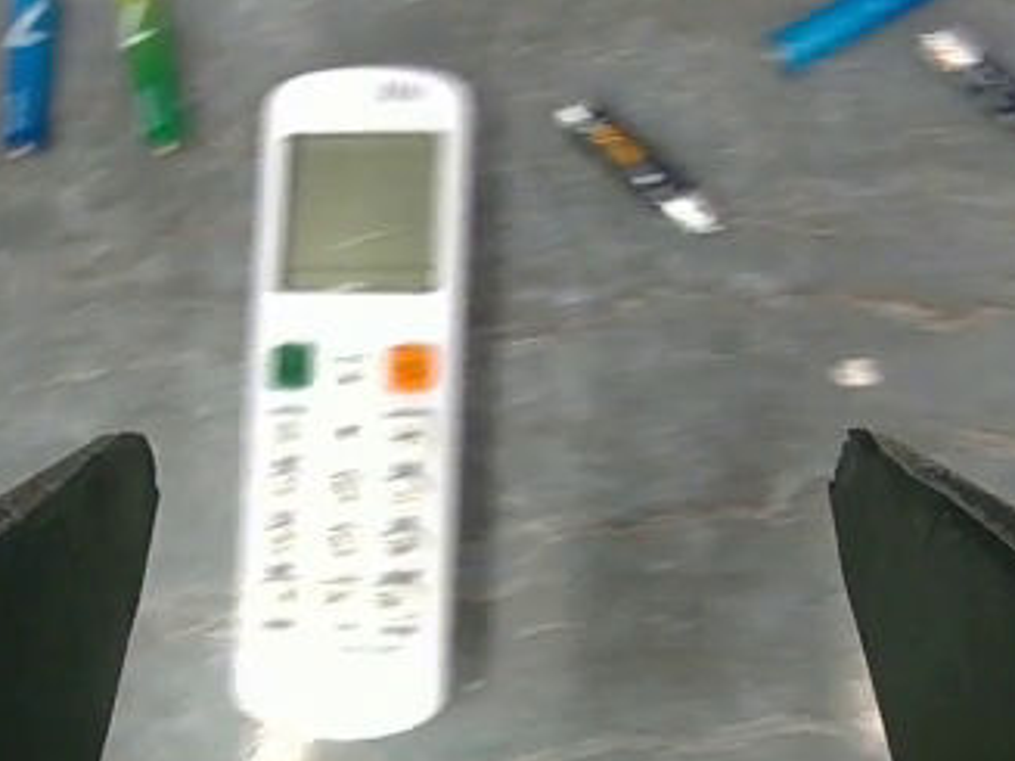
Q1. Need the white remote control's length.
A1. 145 millimeters.

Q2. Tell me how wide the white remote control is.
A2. 47 millimeters.

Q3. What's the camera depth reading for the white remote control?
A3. 270 millimeters.

